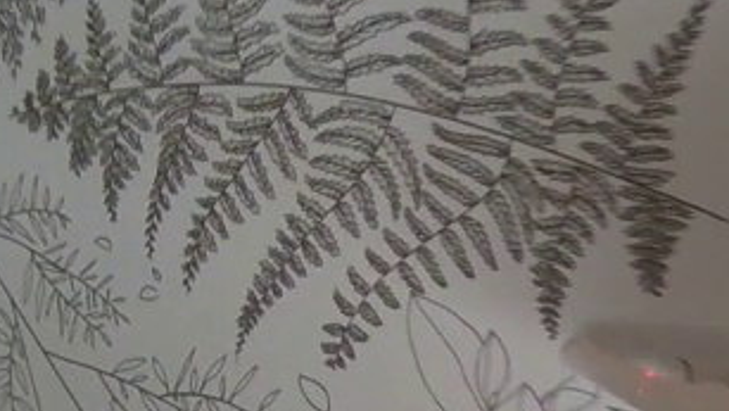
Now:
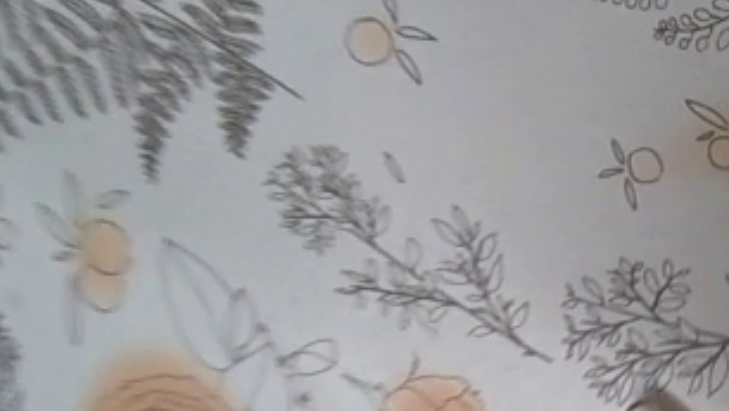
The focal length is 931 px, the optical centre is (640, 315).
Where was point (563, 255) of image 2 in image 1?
out of view
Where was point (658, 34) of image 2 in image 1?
out of view
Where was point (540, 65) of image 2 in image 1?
out of view
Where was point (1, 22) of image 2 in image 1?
out of view
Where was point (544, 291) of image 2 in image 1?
out of view
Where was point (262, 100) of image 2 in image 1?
out of view
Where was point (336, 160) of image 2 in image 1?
out of view
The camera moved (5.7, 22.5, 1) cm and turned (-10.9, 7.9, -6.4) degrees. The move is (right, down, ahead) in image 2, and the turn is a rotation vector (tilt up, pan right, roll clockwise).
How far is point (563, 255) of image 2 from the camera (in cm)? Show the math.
Same point in image 1: out of view, so can't triangulate
Depth by eye ≈ 15.3 cm
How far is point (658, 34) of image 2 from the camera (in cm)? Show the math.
Same point in image 1: out of view, so can't triangulate
Depth by eye ≈ 14.5 cm
